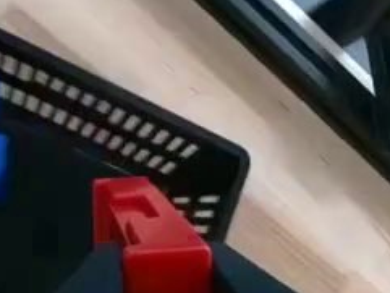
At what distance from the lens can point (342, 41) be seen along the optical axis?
0.975 ft

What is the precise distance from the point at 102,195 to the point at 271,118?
0.560 feet

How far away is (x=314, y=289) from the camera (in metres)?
0.281

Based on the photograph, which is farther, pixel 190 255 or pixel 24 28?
pixel 24 28

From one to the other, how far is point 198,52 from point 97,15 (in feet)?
0.183

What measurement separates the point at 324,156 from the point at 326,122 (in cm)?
1.9

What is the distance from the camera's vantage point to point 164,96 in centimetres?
26.9

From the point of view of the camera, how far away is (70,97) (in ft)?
0.702

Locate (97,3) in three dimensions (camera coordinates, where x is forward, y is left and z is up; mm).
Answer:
(265, 50, 72)

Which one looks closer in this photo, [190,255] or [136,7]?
[190,255]

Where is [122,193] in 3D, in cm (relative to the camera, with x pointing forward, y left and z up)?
(12.7, 1.8, -1.1)

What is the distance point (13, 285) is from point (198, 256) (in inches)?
6.28

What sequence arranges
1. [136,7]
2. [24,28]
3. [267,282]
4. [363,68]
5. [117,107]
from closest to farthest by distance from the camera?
[267,282]
[117,107]
[24,28]
[136,7]
[363,68]

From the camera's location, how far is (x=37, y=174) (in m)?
0.235

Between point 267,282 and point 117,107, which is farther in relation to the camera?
point 117,107

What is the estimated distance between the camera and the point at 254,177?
28.0 cm

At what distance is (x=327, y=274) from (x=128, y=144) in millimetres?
131

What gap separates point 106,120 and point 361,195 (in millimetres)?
156

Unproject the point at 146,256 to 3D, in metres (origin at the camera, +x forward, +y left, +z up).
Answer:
(0.088, 0.008, -0.019)

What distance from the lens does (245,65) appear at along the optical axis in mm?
290

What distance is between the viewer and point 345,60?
28.8 cm

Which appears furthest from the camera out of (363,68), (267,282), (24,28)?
(363,68)

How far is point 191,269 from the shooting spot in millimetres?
90
